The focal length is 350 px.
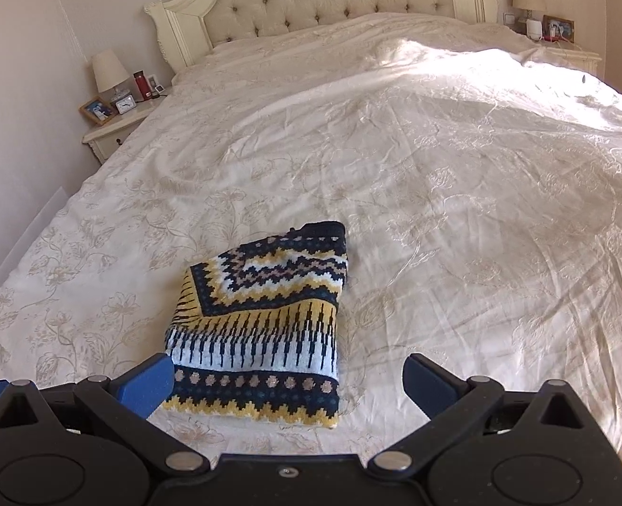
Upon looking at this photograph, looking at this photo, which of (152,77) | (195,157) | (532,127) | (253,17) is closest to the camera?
(532,127)

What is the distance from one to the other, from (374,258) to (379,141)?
30.9cm

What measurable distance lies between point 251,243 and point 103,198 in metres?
0.504

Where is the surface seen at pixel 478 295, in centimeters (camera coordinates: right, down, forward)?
(18.7, 4.5, 36.1)

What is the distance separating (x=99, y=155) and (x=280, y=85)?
3.574ft

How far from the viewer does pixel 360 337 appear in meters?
0.361

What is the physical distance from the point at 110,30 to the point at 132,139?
3.244 ft

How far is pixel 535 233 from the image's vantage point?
398mm

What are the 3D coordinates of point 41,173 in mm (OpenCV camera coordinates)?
(-1273, -410, 1299)

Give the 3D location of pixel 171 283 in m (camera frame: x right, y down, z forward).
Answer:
(-0.203, 0.043, 0.486)

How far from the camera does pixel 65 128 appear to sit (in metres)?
1.443

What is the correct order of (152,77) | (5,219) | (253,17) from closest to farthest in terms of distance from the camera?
1. (5,219)
2. (253,17)
3. (152,77)

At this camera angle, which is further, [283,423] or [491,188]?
[491,188]

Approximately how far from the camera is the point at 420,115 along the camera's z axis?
0.697 metres

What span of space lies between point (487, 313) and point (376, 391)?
0.486 ft

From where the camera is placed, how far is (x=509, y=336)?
31.7cm

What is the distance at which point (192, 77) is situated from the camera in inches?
50.84

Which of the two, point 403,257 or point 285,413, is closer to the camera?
point 285,413

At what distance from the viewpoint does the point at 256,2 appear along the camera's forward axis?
1317mm

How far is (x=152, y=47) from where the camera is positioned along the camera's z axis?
4.782 ft

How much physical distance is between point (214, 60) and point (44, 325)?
1318 millimetres

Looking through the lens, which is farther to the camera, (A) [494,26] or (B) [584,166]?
(A) [494,26]

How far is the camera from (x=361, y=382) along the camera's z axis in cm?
32.3
